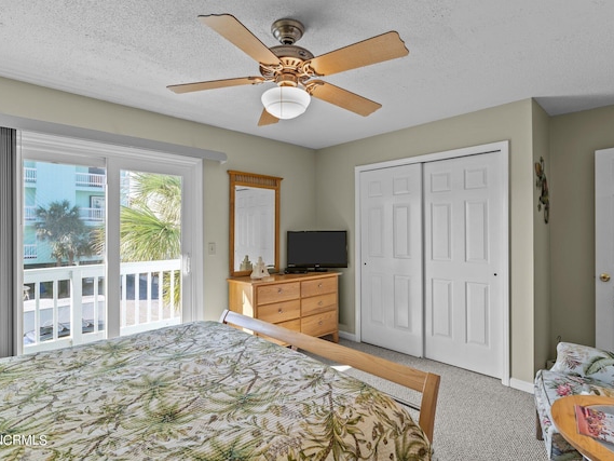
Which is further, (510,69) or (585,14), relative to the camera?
(510,69)

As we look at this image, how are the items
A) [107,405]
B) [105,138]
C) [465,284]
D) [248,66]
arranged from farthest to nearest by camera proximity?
[465,284] > [105,138] > [248,66] > [107,405]

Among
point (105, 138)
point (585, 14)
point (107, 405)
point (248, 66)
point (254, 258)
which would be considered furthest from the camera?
point (254, 258)

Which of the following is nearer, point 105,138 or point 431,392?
point 431,392

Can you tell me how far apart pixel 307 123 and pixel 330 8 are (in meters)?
1.87

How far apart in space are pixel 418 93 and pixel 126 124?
2.43m

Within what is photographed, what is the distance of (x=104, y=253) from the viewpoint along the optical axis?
3.03 m

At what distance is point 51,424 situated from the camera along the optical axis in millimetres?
1110

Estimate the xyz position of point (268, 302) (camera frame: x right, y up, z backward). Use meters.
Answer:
(-0.39, -0.71, -3.54)

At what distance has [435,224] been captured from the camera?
364 cm

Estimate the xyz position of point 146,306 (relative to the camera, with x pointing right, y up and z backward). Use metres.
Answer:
(-1.50, -0.70, -3.31)

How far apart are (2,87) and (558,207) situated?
467 cm

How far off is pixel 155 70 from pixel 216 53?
0.51m

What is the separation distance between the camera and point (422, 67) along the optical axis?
241 cm

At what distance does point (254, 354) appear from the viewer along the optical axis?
1.76m

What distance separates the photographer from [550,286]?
3515 mm

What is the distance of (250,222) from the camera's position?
4.02 m

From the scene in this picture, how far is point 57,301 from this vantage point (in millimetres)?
2850

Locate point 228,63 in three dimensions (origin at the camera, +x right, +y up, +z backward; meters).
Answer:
(-0.51, 1.07, -2.30)

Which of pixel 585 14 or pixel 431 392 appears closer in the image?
pixel 431 392

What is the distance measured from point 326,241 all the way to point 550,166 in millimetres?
2370

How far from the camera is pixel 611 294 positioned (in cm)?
312

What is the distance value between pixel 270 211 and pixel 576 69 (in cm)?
297
